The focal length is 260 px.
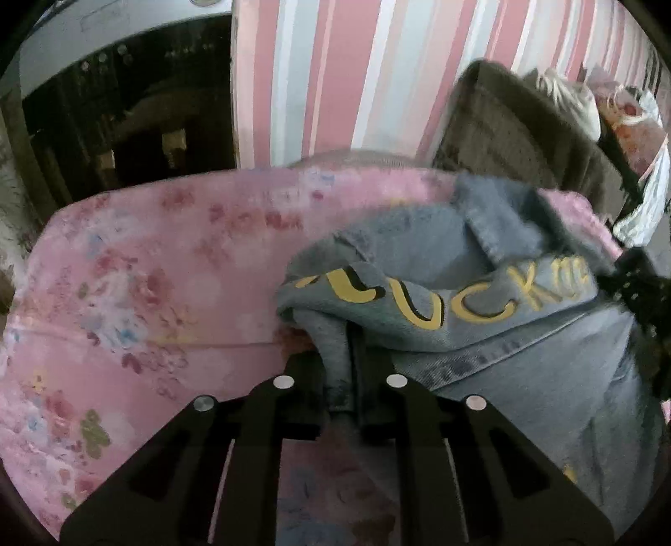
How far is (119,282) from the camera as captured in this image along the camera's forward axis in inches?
5.48

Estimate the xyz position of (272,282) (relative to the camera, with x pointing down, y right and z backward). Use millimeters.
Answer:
(9, -40, -162)

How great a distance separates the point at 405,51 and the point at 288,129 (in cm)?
39.9

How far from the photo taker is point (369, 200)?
0.229 meters

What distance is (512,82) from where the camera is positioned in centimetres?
42.8

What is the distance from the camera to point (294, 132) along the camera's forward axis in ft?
2.105

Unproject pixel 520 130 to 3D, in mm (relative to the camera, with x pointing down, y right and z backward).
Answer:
(-352, 472, -464)

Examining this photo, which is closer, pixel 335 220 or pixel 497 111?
pixel 335 220

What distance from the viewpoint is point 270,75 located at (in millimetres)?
490

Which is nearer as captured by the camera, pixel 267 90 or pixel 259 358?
pixel 259 358

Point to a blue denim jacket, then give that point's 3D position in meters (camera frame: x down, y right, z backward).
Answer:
(495,348), at (0.043, 0.086, -0.117)

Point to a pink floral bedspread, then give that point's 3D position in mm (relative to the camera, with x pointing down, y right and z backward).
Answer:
(138, 294), at (17, -133, -138)

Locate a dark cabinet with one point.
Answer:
(118,114)

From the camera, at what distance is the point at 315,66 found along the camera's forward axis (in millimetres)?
499

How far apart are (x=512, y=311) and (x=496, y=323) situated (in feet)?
0.055

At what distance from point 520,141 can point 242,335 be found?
2.407ft

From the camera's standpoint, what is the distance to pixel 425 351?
0.372 ft

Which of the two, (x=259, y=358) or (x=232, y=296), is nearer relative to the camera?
(x=259, y=358)

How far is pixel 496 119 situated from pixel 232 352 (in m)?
0.798

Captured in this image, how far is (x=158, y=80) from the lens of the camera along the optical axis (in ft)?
0.661
